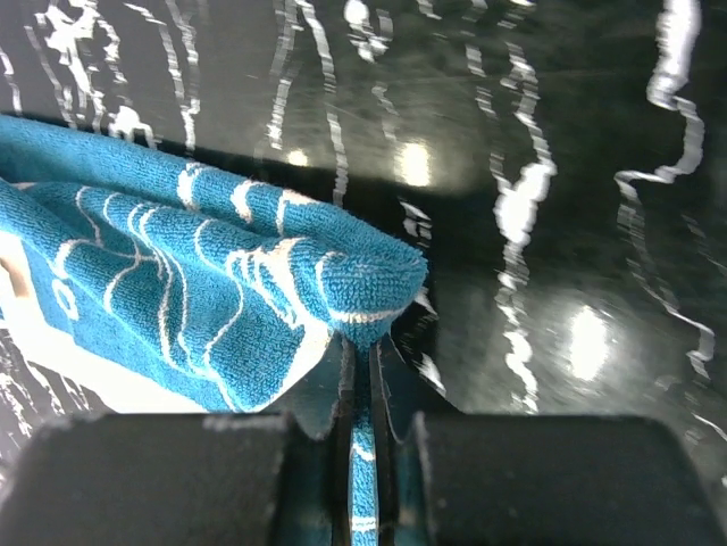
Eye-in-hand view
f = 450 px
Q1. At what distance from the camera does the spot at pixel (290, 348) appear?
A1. 16.4 cm

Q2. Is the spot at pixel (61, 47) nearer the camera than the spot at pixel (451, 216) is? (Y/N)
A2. N

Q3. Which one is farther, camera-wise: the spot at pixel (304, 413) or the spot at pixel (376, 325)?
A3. The spot at pixel (376, 325)

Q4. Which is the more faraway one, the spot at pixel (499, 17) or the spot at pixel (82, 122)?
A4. The spot at pixel (82, 122)

